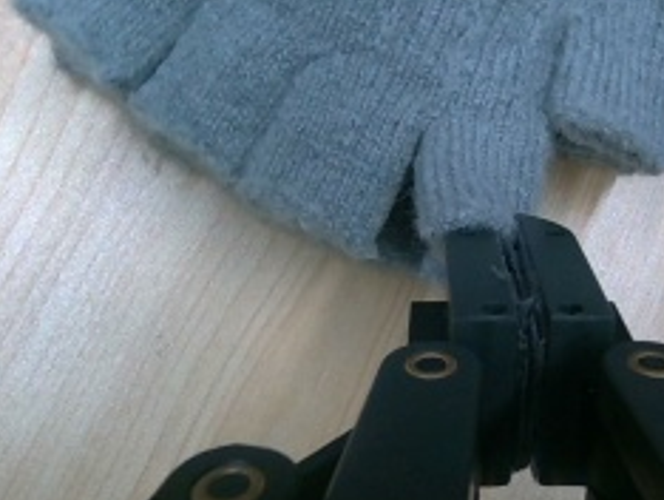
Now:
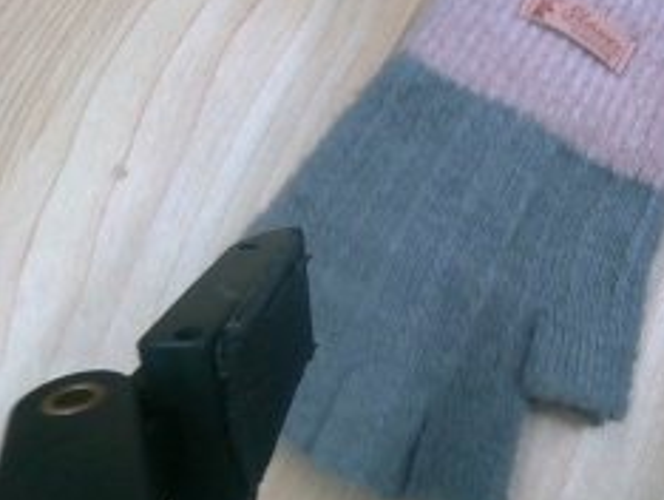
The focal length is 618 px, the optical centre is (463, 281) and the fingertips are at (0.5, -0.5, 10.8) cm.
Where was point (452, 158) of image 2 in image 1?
out of view
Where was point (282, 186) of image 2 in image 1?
out of view
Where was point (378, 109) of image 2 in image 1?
out of view
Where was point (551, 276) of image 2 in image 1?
out of view
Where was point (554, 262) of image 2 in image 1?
out of view
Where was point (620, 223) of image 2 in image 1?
out of view
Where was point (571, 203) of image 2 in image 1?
out of view
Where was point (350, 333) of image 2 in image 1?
[308, 5]
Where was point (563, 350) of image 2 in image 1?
[602, 72]
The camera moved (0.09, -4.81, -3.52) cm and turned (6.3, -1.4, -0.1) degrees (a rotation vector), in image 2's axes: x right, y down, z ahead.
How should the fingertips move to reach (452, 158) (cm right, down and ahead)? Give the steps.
Match in image 1: out of view, so can't triangulate
Depth by eye ≈ 18.0 cm
Right of the camera = (x − centre x) × depth / focal length = (452 − 463) × 18.0 / 618 = -0.3 cm
Down from the camera = (y − centre y) × depth / focal length = (158 − 281) × 18.0 / 618 = -3.6 cm
From the fingertips = (right, down, depth) − fingertips = (-0.3, -3.6, 18.0) − (0.5, -0.5, 10.8) = (-0.8, -3.1, 7.2) cm
Between the fingers? no
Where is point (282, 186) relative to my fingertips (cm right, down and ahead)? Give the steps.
Match in image 1: out of view, so can't triangulate
Depth by eye ≈ 18.0 cm
Right of the camera = (x − centre x) × depth / focal length = (282 − 463) × 18.0 / 618 = -5.3 cm
Down from the camera = (y − centre y) × depth / focal length = (186 − 281) × 18.0 / 618 = -2.8 cm
From the fingertips = (right, down, depth) − fingertips = (-5.3, -2.8, 18.0) − (0.5, -0.5, 10.8) = (-5.8, -2.3, 7.2) cm
Between the fingers? no
